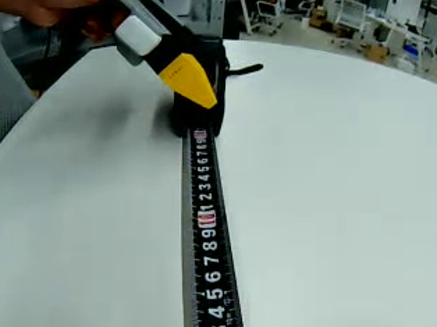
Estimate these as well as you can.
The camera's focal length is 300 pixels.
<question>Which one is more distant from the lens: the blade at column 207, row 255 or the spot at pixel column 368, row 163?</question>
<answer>the spot at pixel column 368, row 163</answer>
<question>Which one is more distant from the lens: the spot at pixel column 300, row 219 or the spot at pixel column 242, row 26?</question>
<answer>the spot at pixel column 242, row 26</answer>
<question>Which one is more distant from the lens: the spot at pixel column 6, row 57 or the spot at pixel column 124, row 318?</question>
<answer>the spot at pixel column 6, row 57</answer>
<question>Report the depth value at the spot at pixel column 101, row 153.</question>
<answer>approximately 24.8 cm</answer>
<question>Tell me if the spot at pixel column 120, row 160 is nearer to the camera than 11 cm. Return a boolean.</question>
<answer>false</answer>
